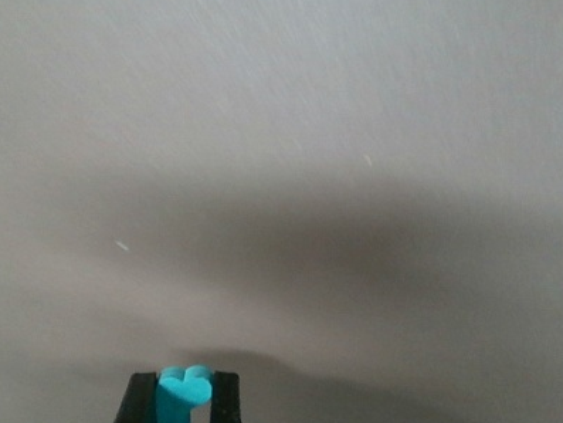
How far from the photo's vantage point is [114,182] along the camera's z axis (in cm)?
17.9

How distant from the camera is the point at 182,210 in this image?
0.18 metres

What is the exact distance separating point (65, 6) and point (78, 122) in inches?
1.48

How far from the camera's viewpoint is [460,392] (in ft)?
0.61

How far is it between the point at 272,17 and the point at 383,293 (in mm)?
94

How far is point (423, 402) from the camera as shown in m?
0.19

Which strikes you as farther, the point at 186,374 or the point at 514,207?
the point at 514,207

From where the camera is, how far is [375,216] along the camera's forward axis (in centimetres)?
17.8

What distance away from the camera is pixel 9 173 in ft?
0.59

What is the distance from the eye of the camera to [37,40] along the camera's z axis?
172mm

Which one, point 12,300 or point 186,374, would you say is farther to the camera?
point 12,300

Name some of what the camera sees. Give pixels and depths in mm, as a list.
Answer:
- teal letter [180, 409]: 150 mm

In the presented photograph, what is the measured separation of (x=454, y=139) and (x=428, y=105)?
1.3 centimetres

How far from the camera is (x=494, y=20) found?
0.17 m

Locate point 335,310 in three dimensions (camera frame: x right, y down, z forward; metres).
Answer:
(0.017, 0.032, 0.184)

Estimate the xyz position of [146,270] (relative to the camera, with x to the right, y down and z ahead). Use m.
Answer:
(-0.046, 0.020, 0.184)

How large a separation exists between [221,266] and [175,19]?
0.08 meters
